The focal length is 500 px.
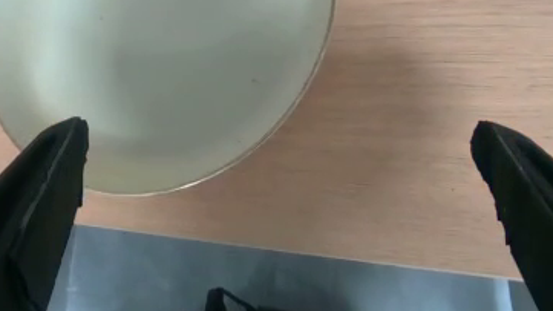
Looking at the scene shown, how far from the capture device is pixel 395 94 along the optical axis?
18.3 centimetres

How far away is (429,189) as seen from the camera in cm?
17.8

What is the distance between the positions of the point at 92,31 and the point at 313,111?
0.333 ft

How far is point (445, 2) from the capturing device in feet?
0.602

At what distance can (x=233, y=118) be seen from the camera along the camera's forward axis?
7.55 inches

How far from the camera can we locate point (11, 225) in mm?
80

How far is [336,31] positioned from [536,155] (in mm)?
103

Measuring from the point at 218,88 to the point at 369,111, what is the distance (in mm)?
59

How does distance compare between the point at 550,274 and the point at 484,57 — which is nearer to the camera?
the point at 550,274

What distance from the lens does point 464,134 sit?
7.00 inches

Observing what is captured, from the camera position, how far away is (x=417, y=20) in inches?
7.27

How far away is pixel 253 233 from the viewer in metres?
0.189

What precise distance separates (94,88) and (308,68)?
93mm

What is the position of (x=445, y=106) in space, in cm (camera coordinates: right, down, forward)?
(5.9, -1.7, 18.0)

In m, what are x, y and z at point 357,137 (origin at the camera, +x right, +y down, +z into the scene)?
(0.029, -0.007, 0.185)

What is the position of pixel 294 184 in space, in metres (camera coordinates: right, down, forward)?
(0.007, 0.011, 0.188)

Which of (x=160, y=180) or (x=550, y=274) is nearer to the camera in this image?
(x=550, y=274)

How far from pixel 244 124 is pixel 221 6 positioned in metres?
0.052

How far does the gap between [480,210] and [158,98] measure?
5.01 inches

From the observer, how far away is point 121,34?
0.208 meters
